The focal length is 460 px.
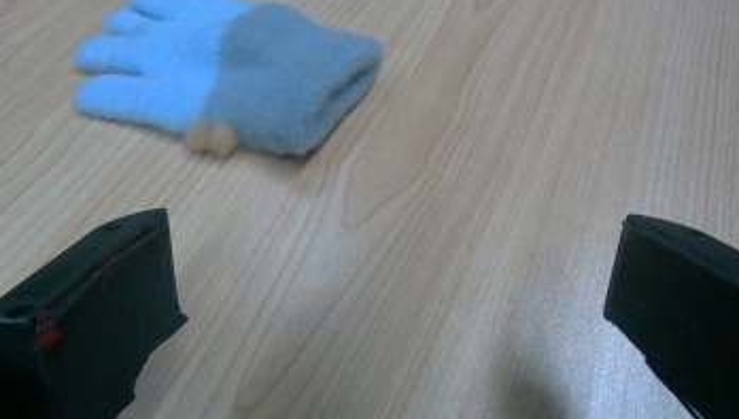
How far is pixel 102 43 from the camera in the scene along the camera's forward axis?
0.619 feet

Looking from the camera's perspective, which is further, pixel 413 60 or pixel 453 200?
pixel 413 60

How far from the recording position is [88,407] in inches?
2.47

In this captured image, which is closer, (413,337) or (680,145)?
(413,337)

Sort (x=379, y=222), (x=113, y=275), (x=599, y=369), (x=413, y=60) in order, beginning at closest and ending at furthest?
(x=113, y=275) < (x=599, y=369) < (x=379, y=222) < (x=413, y=60)

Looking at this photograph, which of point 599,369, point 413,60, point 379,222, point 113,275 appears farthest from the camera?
point 413,60

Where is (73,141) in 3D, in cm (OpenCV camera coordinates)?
(-11.1, -2.5, 16.6)

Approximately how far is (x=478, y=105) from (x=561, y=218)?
54mm

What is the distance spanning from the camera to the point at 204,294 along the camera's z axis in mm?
128

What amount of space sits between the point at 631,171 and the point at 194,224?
14.1cm

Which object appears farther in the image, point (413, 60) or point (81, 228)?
point (413, 60)

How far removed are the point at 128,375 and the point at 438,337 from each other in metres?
0.074

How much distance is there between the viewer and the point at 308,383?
0.113 metres

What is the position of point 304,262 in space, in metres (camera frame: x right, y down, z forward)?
(-0.019, 0.016, 0.134)

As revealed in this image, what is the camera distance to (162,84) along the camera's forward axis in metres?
0.169

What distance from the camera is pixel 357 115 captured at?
17.0 centimetres

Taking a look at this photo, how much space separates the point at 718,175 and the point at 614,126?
34 mm

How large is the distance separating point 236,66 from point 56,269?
0.119 m

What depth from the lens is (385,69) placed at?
186 mm

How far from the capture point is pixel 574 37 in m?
0.194

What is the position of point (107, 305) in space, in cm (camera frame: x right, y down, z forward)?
(-3.9, 1.4, 6.7)

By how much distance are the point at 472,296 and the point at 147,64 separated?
0.489ft

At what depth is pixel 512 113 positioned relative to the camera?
168 mm
